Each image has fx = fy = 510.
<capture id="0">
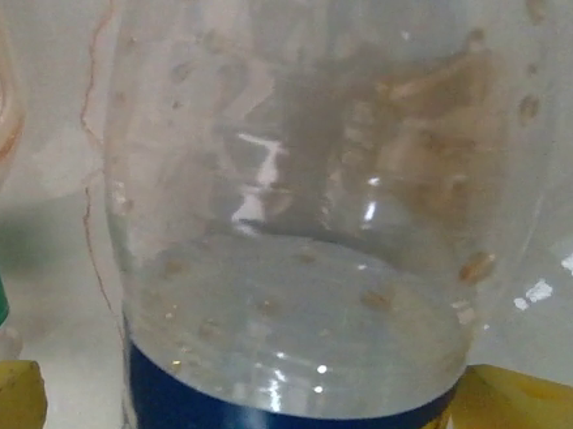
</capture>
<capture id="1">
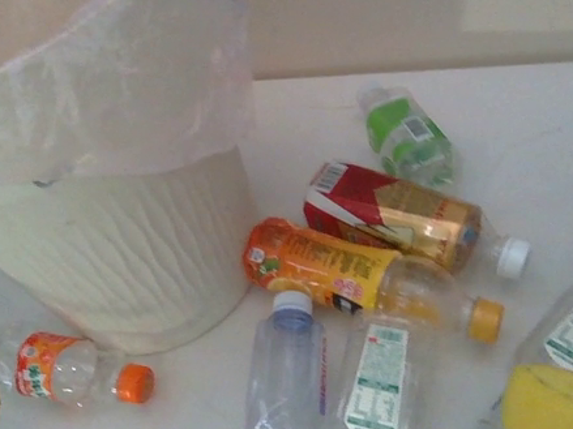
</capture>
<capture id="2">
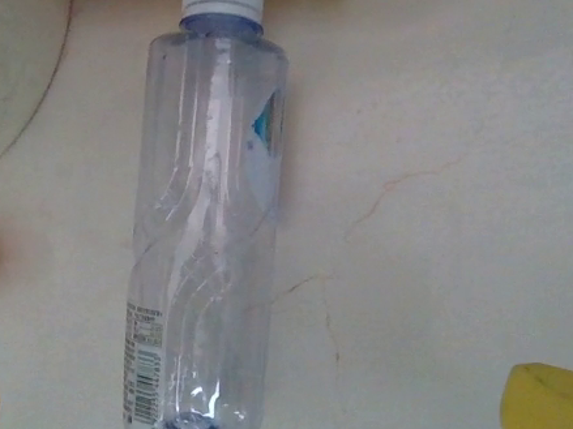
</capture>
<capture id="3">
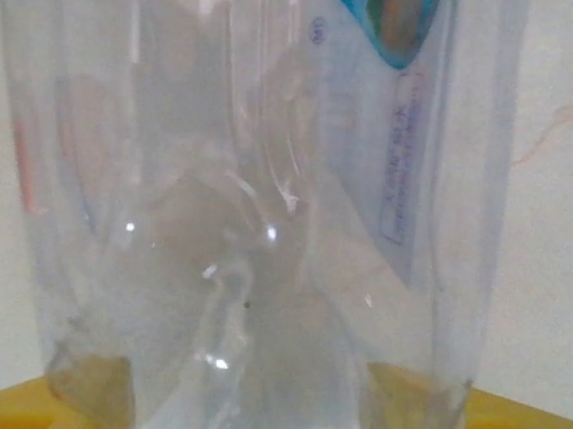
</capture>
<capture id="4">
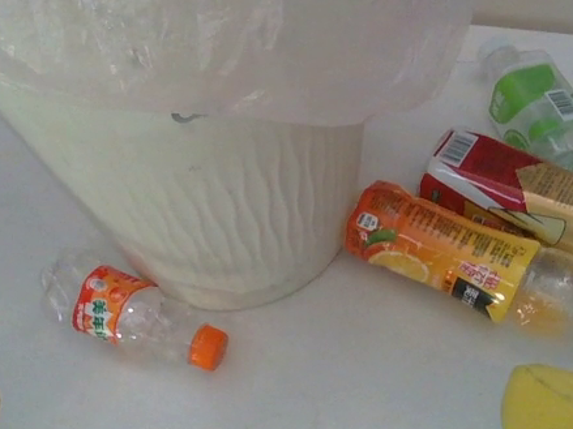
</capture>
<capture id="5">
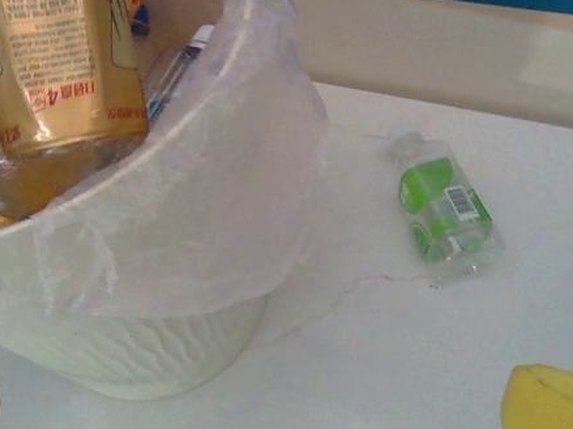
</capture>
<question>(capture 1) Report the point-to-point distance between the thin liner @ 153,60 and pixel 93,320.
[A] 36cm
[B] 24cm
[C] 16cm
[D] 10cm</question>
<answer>B</answer>
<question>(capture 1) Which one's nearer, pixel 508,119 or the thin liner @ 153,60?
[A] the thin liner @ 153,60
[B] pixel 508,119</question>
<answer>A</answer>
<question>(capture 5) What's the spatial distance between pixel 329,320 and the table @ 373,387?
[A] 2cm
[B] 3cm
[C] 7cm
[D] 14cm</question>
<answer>C</answer>
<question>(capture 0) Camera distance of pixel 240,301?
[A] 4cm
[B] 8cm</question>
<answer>B</answer>
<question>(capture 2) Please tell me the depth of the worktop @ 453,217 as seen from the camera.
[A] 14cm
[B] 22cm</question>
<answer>B</answer>
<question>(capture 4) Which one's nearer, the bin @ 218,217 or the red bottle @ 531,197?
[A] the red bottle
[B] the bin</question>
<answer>B</answer>
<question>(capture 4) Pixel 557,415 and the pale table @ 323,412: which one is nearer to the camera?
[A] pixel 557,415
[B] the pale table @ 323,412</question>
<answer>A</answer>
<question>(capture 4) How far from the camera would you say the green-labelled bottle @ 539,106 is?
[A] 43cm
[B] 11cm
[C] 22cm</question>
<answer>A</answer>
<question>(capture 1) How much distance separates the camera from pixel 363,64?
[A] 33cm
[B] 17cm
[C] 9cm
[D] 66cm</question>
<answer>D</answer>
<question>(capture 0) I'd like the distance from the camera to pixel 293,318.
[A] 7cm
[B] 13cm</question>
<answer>A</answer>
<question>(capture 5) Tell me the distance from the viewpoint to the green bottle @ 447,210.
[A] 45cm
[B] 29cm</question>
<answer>A</answer>
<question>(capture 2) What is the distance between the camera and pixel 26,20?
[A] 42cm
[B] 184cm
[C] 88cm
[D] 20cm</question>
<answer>D</answer>
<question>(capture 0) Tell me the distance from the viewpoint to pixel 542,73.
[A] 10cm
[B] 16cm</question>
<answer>A</answer>
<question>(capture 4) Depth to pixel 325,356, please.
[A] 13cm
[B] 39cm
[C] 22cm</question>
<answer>B</answer>
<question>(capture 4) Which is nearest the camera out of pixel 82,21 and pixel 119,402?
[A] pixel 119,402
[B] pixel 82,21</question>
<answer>B</answer>
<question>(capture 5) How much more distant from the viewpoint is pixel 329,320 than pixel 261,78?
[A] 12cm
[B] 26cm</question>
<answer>B</answer>
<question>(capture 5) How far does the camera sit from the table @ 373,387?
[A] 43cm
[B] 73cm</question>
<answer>A</answer>
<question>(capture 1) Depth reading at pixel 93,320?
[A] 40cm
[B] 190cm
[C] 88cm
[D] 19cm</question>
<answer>A</answer>
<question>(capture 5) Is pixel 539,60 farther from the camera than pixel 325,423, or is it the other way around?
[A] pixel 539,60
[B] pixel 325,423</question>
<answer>A</answer>
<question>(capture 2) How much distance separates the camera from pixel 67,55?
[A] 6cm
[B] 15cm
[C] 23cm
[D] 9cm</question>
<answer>C</answer>
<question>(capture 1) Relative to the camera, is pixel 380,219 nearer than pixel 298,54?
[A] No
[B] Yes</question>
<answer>B</answer>
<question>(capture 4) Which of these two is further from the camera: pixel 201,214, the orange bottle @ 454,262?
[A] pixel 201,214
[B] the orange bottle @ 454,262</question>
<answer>B</answer>
